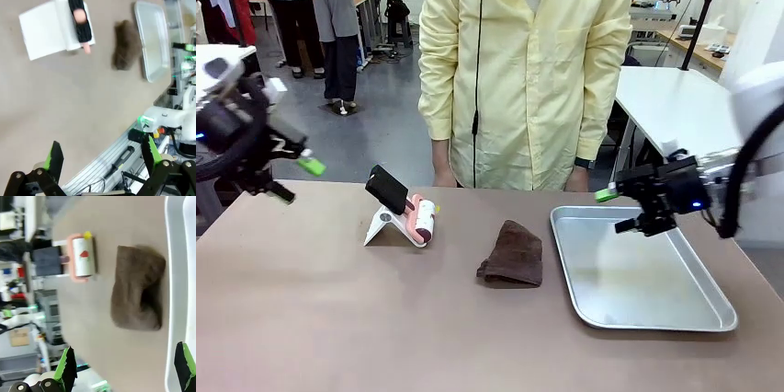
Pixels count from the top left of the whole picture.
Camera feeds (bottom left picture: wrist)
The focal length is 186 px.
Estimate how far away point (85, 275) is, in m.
0.486
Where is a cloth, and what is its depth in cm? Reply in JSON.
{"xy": [138, 296], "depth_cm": 31.2}
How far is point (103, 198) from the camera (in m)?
0.419
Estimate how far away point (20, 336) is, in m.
2.951
